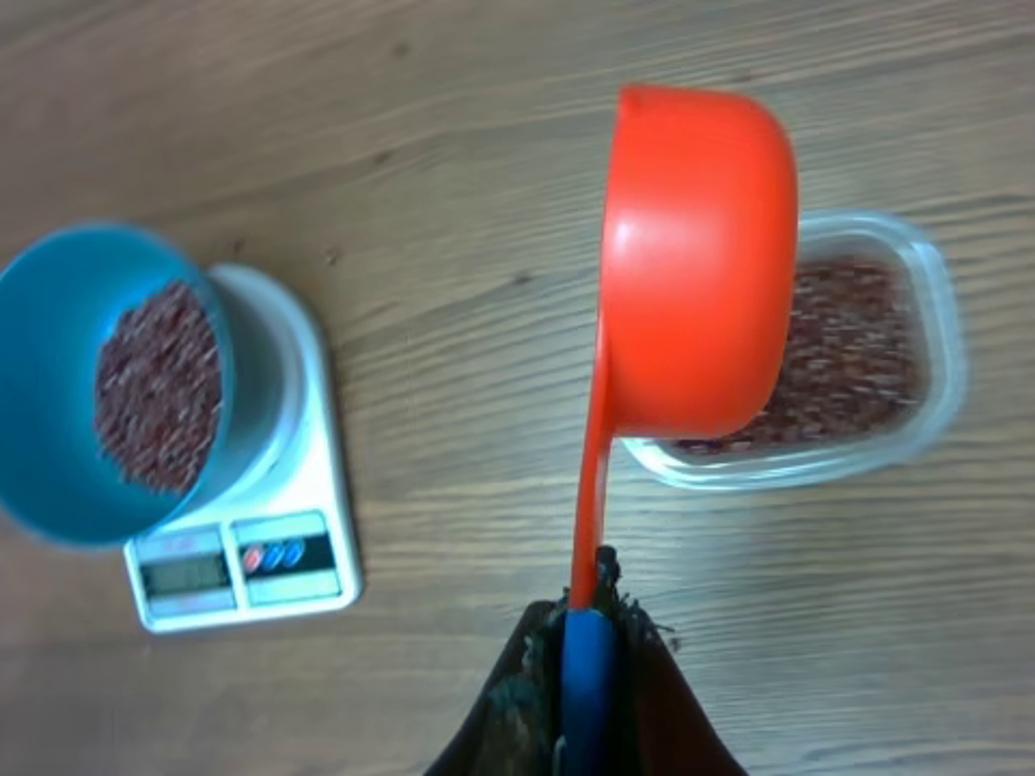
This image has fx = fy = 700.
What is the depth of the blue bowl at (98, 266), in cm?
36.6
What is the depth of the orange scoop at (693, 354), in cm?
11.0
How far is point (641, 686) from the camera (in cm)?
6.9
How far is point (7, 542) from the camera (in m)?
0.490
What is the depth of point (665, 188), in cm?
10.2
